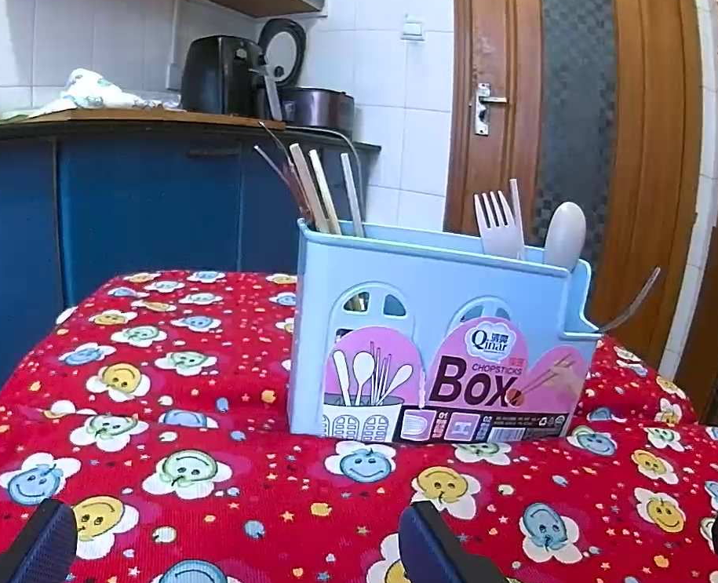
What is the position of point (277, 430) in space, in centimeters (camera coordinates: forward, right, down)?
(27.9, -4.8, 8.3)

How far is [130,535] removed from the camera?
15.7 cm

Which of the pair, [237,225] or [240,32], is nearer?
[237,225]

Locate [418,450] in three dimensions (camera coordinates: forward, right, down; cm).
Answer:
(25.2, 3.4, 8.3)

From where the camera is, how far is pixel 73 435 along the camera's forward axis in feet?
0.694

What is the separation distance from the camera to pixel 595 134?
141.0 cm

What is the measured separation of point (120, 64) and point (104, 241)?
31.93 inches

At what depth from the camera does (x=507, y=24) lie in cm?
141.5

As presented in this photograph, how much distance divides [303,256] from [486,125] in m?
1.472

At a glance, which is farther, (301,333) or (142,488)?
(301,333)

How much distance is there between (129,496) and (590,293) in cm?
161.8

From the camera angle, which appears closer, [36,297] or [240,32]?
[36,297]

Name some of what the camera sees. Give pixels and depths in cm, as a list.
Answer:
- white spoon (564, 235): 30.6 cm
- white plastic fork (497, 224): 30.5 cm
- red smiley-patterned tablecloth (238, 544): 16.5 cm

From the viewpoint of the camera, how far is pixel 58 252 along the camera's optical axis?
24.98 inches

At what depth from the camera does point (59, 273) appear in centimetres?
64.1

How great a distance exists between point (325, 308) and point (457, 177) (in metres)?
1.468

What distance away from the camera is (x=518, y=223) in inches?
11.98

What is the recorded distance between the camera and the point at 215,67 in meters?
1.217
